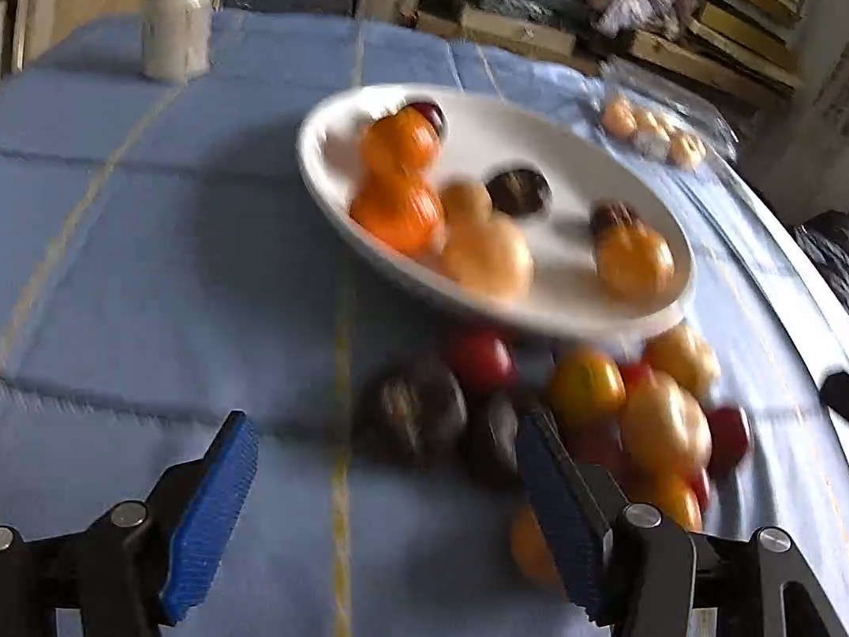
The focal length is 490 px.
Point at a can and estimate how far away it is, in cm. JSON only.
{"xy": [177, 4], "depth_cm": 32.5}
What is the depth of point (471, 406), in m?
0.184
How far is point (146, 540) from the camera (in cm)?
6.7
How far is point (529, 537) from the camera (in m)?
0.145
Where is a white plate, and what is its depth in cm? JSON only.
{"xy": [493, 136], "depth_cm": 37.3}
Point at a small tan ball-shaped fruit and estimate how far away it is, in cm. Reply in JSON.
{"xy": [484, 257], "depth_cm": 22.4}
